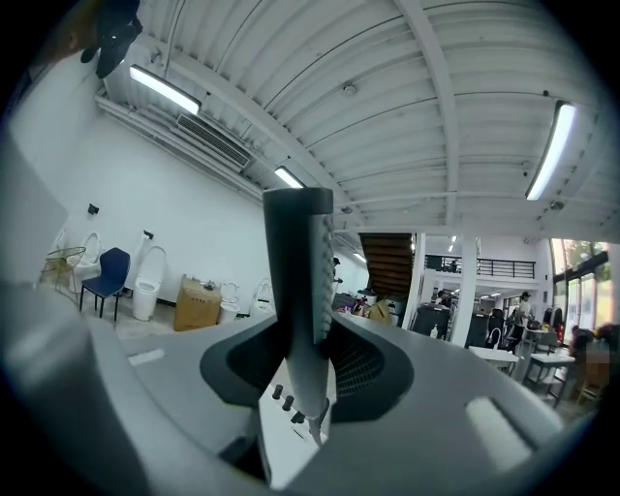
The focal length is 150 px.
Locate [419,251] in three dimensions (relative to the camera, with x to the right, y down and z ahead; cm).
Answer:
(228.1, 18.1, 260.3)

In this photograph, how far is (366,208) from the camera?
283.7cm

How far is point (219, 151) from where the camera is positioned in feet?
6.084

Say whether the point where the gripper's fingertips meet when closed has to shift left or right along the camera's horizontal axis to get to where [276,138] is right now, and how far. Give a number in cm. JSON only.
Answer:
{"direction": "left", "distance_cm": 38.2}

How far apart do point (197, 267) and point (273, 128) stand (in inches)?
102.18

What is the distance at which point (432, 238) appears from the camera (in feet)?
19.905

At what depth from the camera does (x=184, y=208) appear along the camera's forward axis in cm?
209.9

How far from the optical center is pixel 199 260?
7.634ft

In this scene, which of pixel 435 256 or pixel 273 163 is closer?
pixel 273 163

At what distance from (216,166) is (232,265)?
1914mm

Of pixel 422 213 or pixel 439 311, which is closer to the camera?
pixel 439 311

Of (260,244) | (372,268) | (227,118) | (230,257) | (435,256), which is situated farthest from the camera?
(435,256)

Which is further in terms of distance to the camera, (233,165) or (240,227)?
(240,227)

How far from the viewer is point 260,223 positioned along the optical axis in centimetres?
321.5

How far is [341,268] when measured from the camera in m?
5.637

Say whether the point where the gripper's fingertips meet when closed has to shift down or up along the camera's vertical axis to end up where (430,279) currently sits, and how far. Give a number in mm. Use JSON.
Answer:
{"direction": "down", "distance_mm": 860}

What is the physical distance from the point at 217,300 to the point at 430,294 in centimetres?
439.4

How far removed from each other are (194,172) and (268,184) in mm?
1514

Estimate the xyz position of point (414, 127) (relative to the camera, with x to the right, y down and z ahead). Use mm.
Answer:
(1051, -1157, 1051)

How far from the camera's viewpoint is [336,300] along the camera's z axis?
3.101 meters

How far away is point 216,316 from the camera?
1.830m

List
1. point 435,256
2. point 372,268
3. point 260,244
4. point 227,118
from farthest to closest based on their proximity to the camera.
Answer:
point 435,256
point 372,268
point 260,244
point 227,118

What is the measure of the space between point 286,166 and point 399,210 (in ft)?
7.257

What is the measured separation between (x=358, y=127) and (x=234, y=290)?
3.227 m

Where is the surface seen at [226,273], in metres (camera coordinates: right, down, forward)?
(-1.677, 0.627, 2.695)

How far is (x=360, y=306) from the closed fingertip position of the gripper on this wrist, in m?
2.962

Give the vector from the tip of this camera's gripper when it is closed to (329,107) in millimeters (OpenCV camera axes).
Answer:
(214, -1425, 1053)
